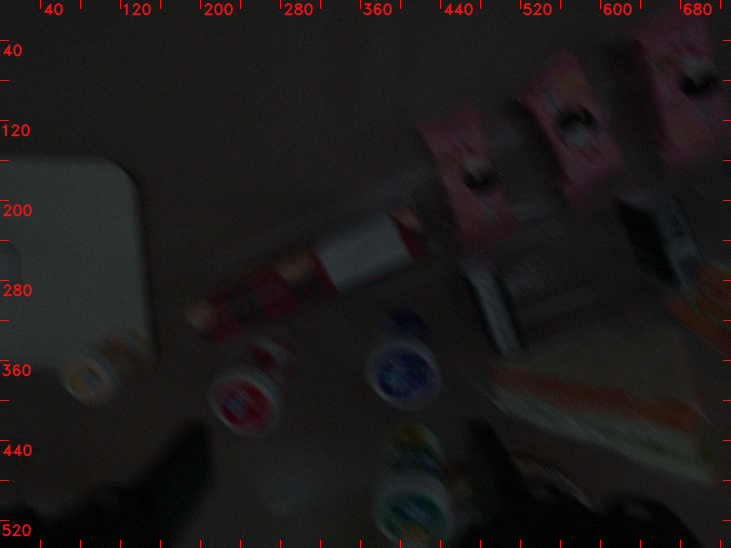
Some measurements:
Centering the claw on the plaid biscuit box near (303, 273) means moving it 52mm to the left and 23mm up.
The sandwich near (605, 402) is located 219mm from the end effector's fingertips.
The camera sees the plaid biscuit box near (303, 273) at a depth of 399mm.
